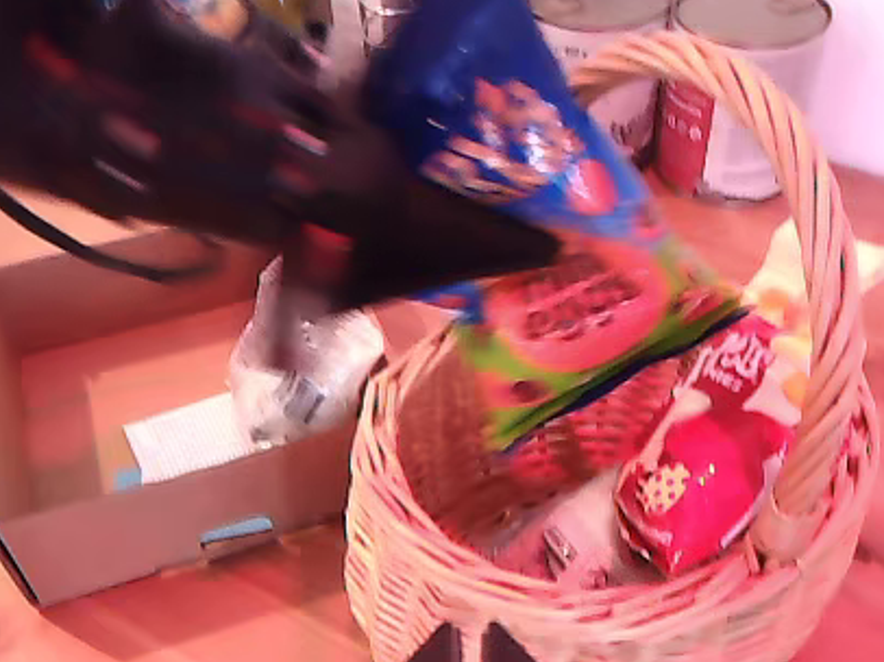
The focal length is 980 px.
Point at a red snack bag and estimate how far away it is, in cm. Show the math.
Location: (708, 462)
Opposite edges: (644, 556), (780, 353)
Span in pixels = sqrt((780 - 644)**2 + (556 - 353)**2) = 244 px
Real span ~ 8.1 cm
Depth = focal length * real span / span in pixels = 980 * 8.1 / 244 = 32.5 cm
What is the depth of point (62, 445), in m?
0.54
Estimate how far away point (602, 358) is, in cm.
33.6
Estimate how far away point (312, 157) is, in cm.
27.0
